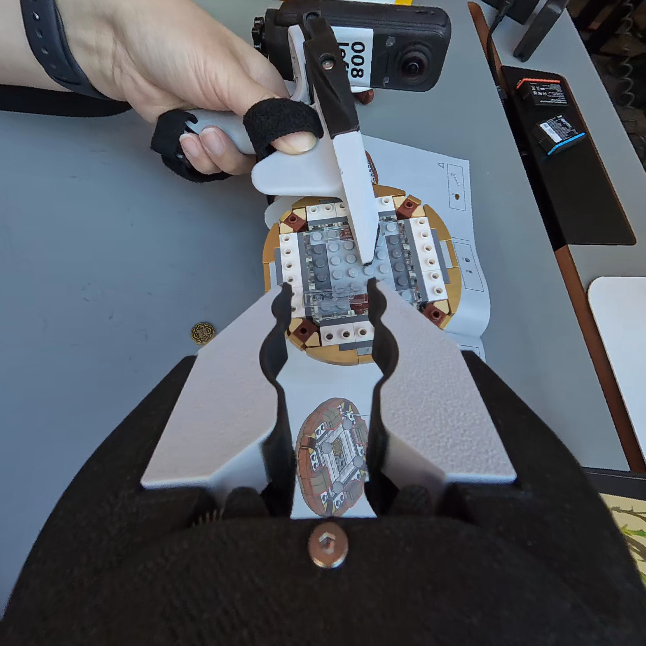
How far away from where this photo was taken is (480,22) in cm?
42.8

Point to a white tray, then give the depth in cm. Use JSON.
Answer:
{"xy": [622, 346], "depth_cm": 29.6}

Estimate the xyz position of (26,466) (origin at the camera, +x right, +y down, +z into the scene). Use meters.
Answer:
(-0.169, 0.081, 0.198)

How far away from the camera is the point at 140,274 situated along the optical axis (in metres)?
0.24

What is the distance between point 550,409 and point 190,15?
13.96 inches

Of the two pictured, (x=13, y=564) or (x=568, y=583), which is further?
(x=13, y=564)

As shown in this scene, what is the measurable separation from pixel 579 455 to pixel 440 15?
1.088 ft

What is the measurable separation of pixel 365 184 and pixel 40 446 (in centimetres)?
23.6

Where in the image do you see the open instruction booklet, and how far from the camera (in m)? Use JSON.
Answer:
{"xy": [464, 217], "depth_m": 0.312}

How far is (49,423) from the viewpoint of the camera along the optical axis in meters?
0.21

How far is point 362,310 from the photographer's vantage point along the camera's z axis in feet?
0.54

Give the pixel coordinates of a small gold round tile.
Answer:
[201, 333]

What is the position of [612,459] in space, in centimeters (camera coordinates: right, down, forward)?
(23.4, 11.0, 26.4)

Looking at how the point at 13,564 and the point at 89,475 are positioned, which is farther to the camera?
the point at 13,564

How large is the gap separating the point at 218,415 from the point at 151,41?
19.2cm

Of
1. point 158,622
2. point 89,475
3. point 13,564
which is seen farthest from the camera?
point 13,564

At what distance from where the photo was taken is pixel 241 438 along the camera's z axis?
7.2 centimetres

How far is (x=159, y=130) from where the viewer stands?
19.8cm

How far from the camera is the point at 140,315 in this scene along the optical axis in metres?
0.23

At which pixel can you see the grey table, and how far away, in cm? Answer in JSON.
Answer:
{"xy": [67, 261], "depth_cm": 23.6}

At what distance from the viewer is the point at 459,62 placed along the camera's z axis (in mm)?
384

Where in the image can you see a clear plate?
(335, 298)
